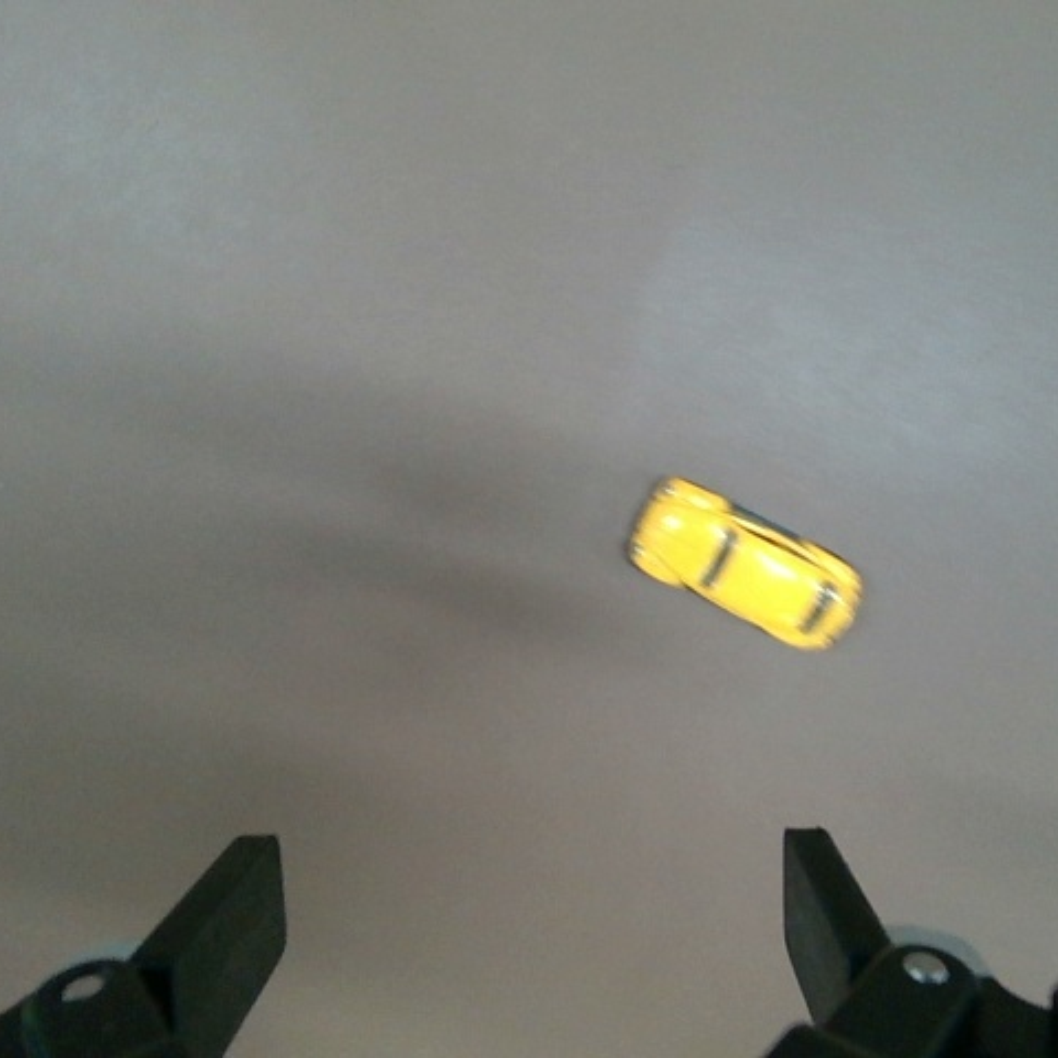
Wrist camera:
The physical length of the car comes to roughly 11 cm.
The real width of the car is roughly 4 cm.
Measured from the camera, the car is 38 cm away.
